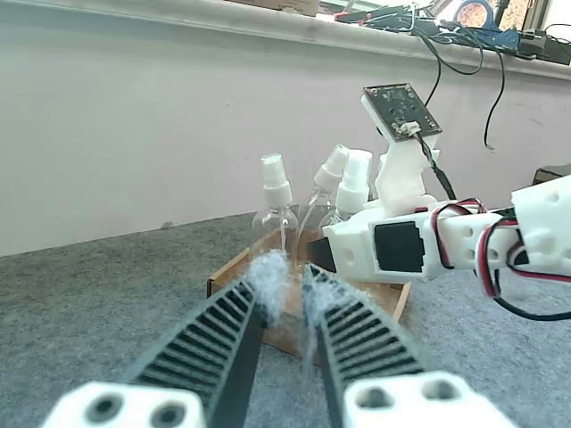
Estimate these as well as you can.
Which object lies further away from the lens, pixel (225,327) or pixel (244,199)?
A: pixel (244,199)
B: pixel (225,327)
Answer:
A: pixel (244,199)
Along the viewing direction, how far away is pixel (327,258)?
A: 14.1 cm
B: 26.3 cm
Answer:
B: 26.3 cm
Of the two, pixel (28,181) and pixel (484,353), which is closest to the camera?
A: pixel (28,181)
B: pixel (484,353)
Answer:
B: pixel (484,353)
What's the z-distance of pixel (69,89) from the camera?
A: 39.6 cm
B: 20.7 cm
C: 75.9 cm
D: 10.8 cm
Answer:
A: 39.6 cm
